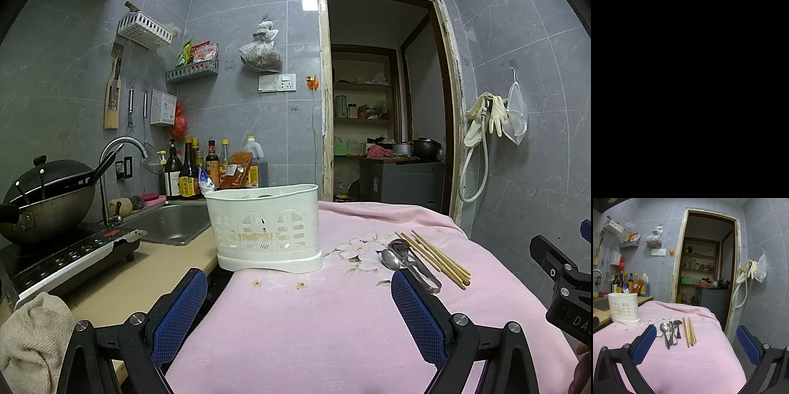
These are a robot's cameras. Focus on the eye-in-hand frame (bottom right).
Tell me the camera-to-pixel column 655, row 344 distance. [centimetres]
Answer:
24.9
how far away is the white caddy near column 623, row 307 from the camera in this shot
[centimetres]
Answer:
31.4
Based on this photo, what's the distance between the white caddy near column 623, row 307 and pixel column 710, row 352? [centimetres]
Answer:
35.8
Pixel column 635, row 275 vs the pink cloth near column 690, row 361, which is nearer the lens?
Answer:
pink cloth near column 690, row 361
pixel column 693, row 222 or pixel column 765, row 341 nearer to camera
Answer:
pixel column 765, row 341
